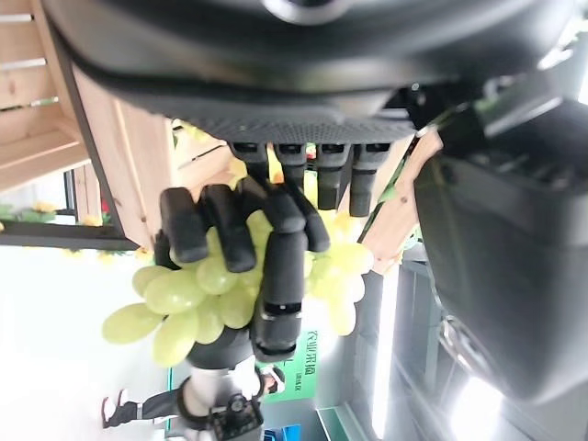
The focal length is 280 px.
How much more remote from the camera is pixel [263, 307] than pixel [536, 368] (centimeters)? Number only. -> 7.5
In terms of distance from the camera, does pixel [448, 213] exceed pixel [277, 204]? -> No
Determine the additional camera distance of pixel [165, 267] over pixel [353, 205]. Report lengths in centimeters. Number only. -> 2.2
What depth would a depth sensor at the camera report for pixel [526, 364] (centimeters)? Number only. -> 7.0
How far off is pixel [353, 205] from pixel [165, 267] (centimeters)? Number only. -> 11.4
